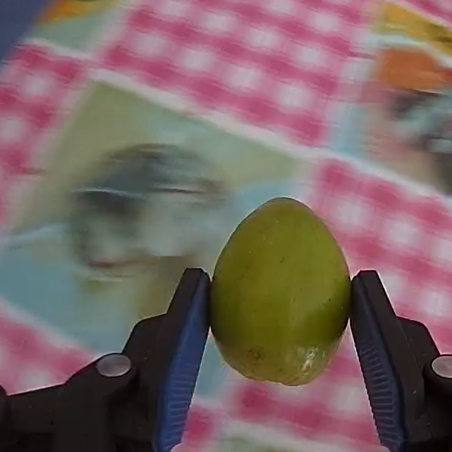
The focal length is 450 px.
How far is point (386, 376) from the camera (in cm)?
7.6
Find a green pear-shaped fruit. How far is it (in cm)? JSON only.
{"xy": [281, 272], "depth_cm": 10.5}
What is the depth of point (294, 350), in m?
0.101
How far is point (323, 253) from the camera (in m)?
0.111
